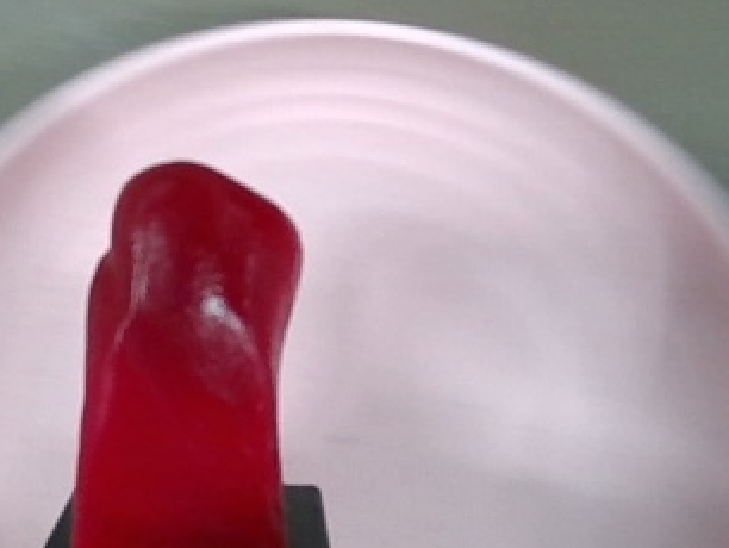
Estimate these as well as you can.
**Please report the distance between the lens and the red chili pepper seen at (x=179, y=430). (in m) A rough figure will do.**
0.12

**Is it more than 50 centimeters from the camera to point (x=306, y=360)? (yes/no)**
no

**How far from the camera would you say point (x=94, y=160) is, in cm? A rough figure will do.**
19

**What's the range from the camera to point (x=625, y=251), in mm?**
200

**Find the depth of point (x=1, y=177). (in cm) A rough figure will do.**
18

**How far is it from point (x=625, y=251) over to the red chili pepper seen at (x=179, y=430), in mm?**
117

